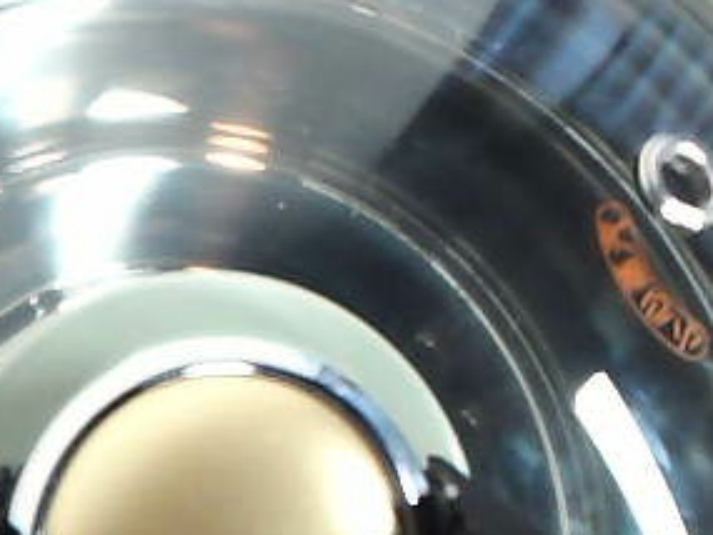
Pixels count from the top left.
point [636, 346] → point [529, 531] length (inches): 3.6
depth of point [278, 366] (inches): 5.0
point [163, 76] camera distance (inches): 7.9
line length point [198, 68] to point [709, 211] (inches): 3.6
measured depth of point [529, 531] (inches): 4.7
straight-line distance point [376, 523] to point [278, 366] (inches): 0.8
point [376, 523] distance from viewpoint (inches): 5.0
